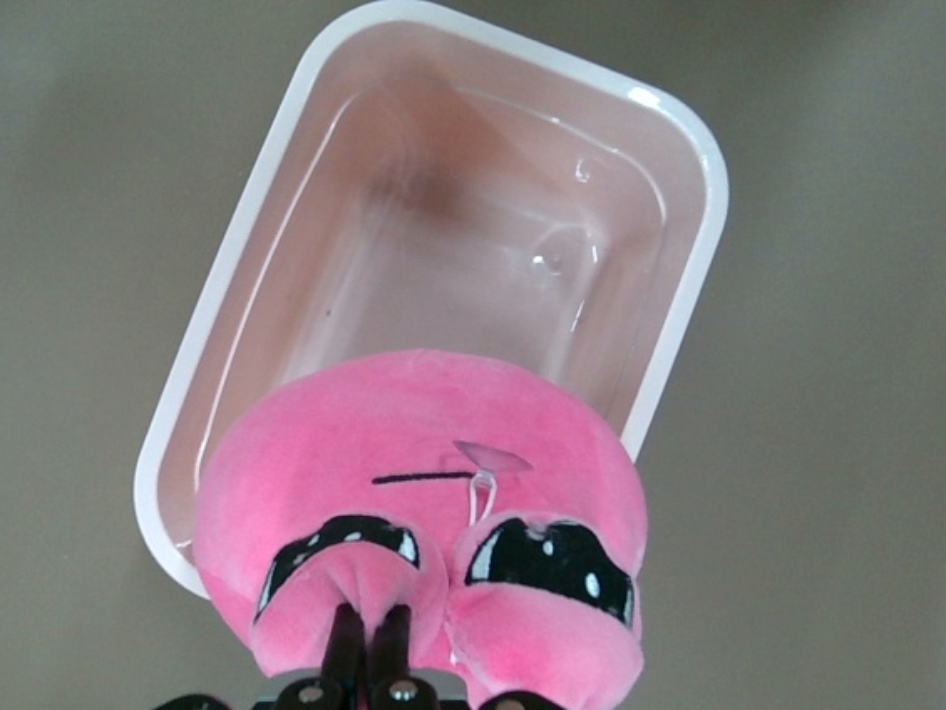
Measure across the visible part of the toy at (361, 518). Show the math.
Physical span ≈ 18.7 cm
Edges: (198, 501), (644, 548)
Apparent span = √((644 − 198)² + (548 − 501)²) = 448 px
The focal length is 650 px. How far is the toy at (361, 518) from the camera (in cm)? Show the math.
Depth = focal length × physical span / apparent span = 650 × 18.7 / 448 = 27.1 cm
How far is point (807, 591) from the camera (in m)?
0.46
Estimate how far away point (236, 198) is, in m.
0.47
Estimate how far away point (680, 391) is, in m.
0.47
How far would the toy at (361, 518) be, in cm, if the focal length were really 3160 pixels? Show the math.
Depth = focal length × physical span / apparent span = 3160 × 18.7 / 448 = 131.9 cm
